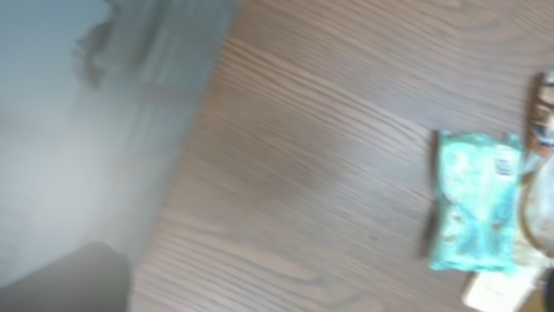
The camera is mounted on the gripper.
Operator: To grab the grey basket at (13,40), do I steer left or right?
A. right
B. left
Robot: B.
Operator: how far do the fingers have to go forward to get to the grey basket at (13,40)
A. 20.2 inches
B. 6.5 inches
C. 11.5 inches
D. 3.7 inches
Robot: C.
